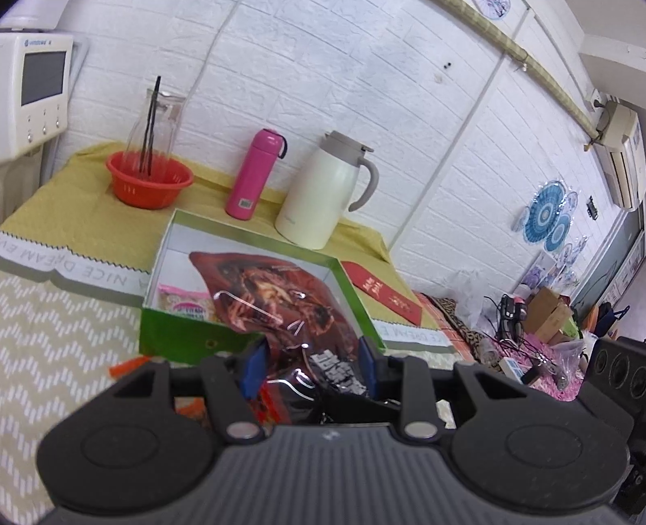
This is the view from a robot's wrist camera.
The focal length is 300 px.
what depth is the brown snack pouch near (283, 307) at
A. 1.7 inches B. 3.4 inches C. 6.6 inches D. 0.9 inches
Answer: C
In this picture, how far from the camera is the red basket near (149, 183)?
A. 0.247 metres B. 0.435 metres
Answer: B
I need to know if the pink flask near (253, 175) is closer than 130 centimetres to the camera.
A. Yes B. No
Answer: A
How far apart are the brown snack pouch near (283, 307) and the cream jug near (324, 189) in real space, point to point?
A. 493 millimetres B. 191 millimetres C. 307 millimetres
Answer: A
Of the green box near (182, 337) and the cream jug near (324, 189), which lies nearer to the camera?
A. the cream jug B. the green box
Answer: B
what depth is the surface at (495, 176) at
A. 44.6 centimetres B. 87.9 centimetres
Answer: B
